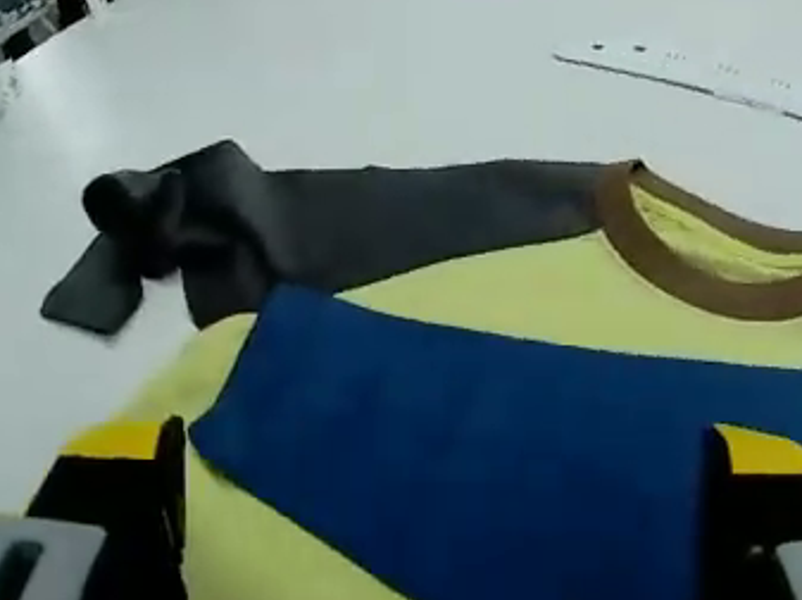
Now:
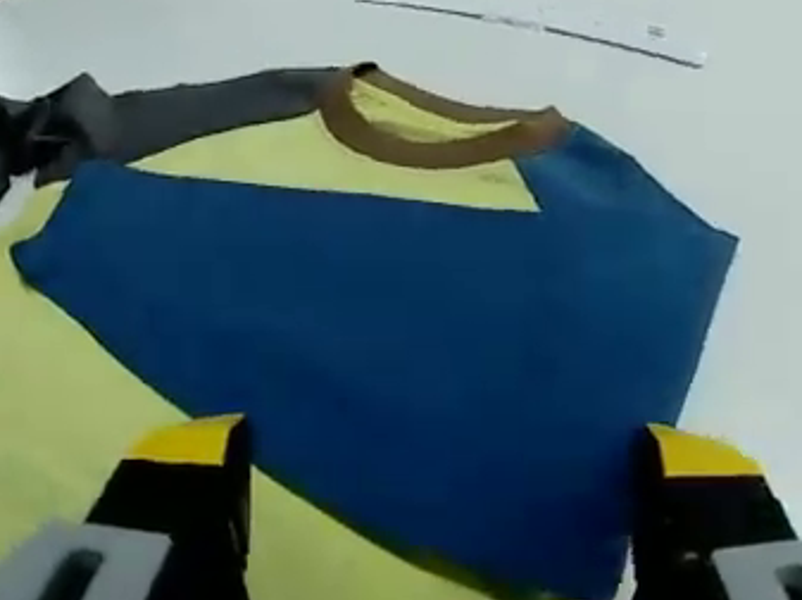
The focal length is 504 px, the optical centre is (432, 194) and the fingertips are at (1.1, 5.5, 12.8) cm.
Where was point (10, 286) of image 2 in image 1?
[193, 475]
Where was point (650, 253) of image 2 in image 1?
out of view
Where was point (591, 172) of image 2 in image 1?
out of view
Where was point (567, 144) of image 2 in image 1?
out of view
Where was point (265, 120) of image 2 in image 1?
[532, 240]
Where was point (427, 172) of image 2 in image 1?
[755, 325]
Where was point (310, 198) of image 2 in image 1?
[641, 368]
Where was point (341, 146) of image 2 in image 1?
[650, 287]
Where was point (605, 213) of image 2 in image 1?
out of view
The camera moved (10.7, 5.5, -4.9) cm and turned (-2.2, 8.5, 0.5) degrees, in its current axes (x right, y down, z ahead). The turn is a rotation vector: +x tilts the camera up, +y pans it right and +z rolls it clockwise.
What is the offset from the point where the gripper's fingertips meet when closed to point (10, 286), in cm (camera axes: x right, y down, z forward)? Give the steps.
In image 1: (193, 475)
Lens distortion: too large to triangulate
Estimated depth ≈ 19.0 cm
Right of the camera ≈ -21.9 cm
Down from the camera ≈ 4.8 cm
Offset = (right, down, depth) - fingertips = (-21.9, 4.8, 19.0) - (1.1, 5.5, 12.8) = (-23.0, -0.7, 6.2) cm
If I closed now, would that point be between the fingertips? no
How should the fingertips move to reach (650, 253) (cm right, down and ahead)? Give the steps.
In image 1: out of view, so can't triangulate
Estimated depth ≈ 18.4 cm
Right of the camera ≈ 8.6 cm
Down from the camera ≈ 2.3 cm
Offset = (right, down, depth) - fingertips = (8.6, 2.3, 18.4) - (1.1, 5.5, 12.8) = (7.5, -3.2, 5.6) cm
If I closed now, would that point be between the fingertips? no
